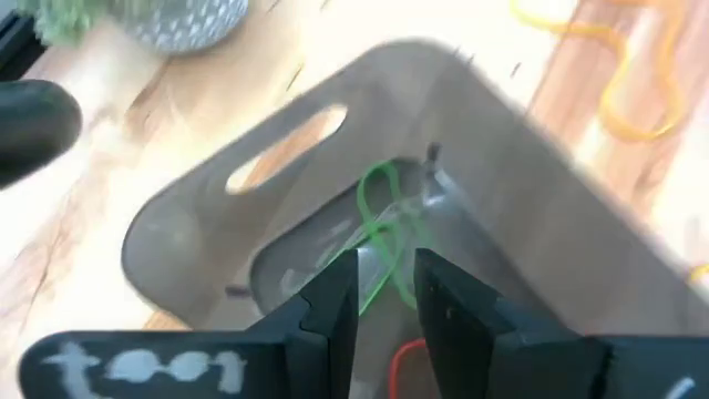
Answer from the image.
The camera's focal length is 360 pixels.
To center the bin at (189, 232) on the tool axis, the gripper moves 4.2 inches left and 1.2 inches down.
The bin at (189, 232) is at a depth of 8.2 inches.
